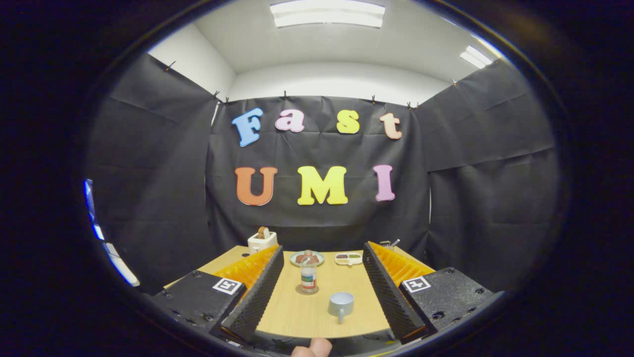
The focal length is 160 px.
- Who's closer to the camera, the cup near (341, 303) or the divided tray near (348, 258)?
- It looks like the cup is nearer.
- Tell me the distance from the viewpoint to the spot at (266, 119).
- It's 119.5 centimeters away.
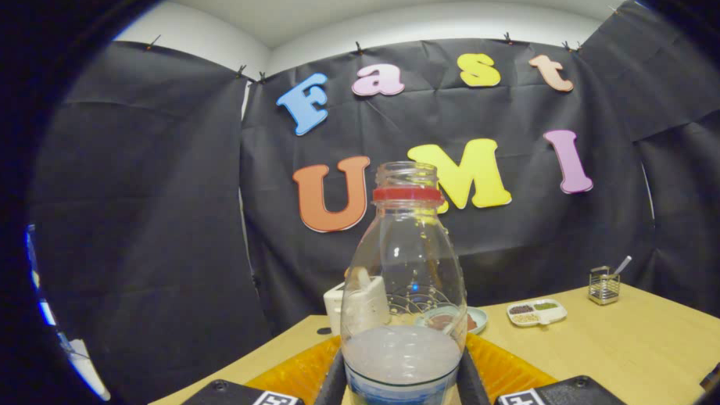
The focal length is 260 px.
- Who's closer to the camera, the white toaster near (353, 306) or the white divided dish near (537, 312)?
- It looks like the white toaster is nearer.
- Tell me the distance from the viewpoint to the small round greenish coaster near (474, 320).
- It's 55.2 centimeters away.
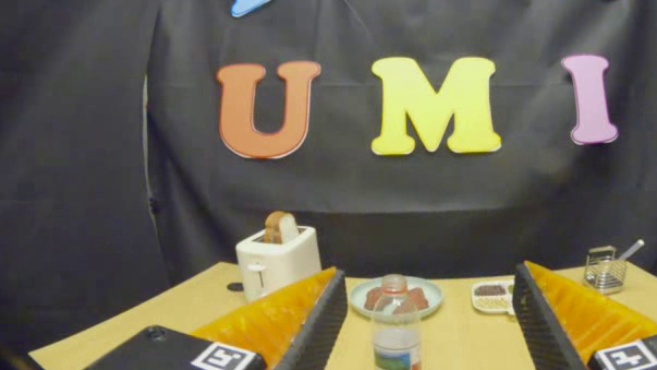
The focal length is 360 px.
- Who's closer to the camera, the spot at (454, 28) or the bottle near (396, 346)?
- It looks like the bottle near (396, 346) is nearer.
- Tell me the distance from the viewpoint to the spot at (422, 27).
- It's 89.9 centimeters away.
